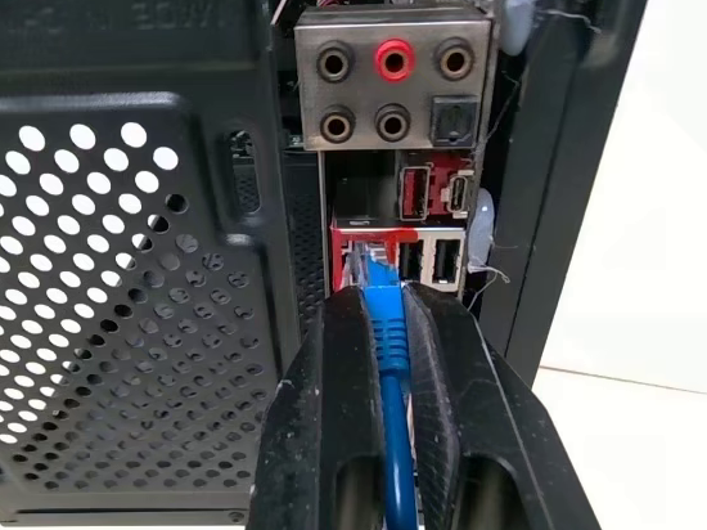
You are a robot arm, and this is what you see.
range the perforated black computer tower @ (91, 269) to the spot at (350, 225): 2.5 inches
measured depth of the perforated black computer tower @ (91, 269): 4.6 inches
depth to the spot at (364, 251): 4.6 inches
